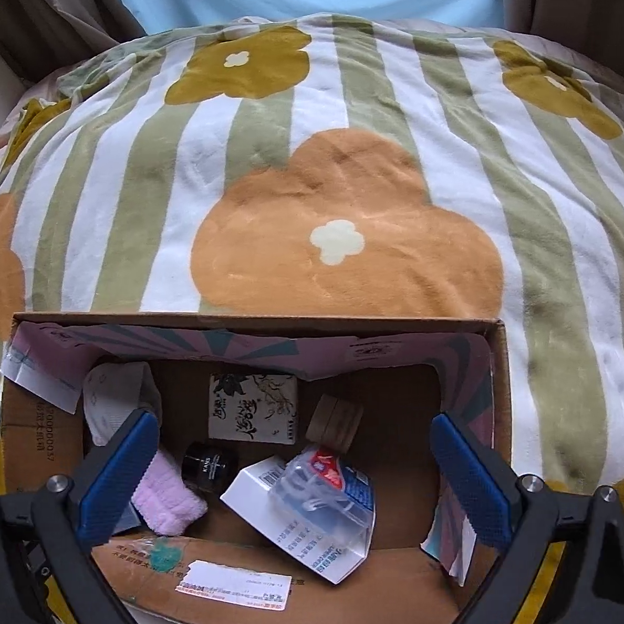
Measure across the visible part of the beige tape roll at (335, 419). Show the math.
Real span ≈ 2.9 cm
Opposite edges: (312, 415), (356, 432)
Apparent span = √((356 − 312)² + (432 − 415)²) = 47 px
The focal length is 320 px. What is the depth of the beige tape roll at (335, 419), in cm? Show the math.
Distance from the camera = focal length × real span / apparent span = 320 × 2.9 / 47 = 19.7 cm
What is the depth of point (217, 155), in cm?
31.4
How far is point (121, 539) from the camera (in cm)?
17.4
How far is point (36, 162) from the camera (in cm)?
32.7
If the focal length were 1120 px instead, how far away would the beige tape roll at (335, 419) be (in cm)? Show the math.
Distance from the camera = focal length × real span / apparent span = 1120 × 2.9 / 47 = 69.1 cm
